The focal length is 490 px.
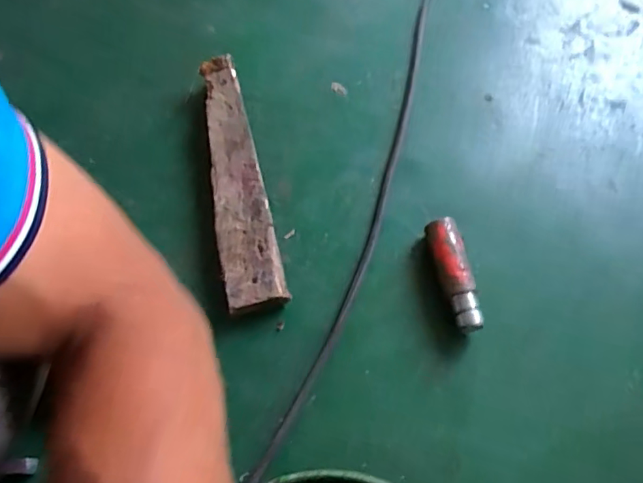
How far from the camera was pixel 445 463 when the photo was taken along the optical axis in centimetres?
54.4

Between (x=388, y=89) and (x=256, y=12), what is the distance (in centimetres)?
27.2

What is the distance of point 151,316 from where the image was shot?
22.2cm

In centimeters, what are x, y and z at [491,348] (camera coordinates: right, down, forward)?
(20.3, 12.8, 59.2)

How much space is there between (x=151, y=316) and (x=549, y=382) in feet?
1.680

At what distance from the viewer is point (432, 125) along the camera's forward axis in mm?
757

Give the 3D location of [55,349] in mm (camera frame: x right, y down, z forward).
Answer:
(-118, 48, 216)

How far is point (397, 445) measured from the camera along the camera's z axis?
0.544m

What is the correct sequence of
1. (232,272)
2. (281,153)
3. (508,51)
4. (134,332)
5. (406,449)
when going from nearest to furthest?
(134,332), (406,449), (232,272), (281,153), (508,51)

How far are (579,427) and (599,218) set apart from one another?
11.50 inches

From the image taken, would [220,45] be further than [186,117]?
Yes

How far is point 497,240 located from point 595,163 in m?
0.213

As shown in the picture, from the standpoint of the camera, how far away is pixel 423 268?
0.636 meters

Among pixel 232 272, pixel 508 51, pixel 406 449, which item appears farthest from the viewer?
pixel 508 51

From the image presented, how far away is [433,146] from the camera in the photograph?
0.740 meters

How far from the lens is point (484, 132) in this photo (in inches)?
29.60

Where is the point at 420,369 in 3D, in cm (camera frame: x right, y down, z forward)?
(11.6, 15.1, 58.1)

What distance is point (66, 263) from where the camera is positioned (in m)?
0.204

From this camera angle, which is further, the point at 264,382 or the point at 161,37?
the point at 161,37

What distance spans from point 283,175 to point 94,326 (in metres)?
0.510

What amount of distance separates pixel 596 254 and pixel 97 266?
648 millimetres

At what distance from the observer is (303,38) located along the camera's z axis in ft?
2.717

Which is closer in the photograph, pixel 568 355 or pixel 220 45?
pixel 568 355
